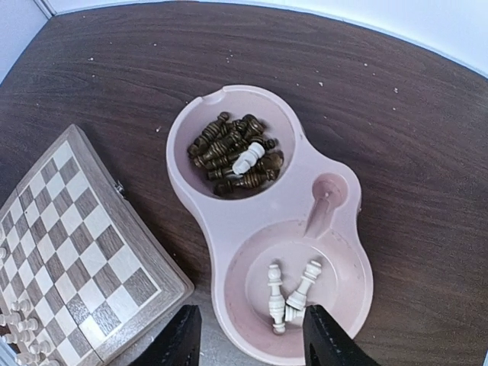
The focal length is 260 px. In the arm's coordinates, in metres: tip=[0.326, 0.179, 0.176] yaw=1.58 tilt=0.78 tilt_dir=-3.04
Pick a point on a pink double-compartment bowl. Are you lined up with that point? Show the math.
Pink double-compartment bowl: at (299, 221)
Where the gripper would land, going straight down: (266, 292)
Offset right in the picture ≈ 0.032 m
Offset up in the picture ≈ 0.064 m
Picture right, in the arm's axes = (cos(yaw), sin(yaw)) = (cos(1.58), sin(1.58)) = (-0.009, 1.000)
Picture up, in the arm's axes = (-sin(yaw), cos(yaw)) = (-1.000, -0.009)
Move = offset right · picture right + offset up · picture up = 0.032 · (-0.009, 1.000) + 0.064 · (-1.000, -0.009) = (-0.064, 0.031) m
Goal = tip + move = (0.326, 0.179) + (-0.064, 0.031) = (0.262, 0.210) m
Length of the move = √((-0.064)² + 0.031²) = 0.071 m
Lined up (within 0.02 m)? 0.071 ≥ 0.02, so no
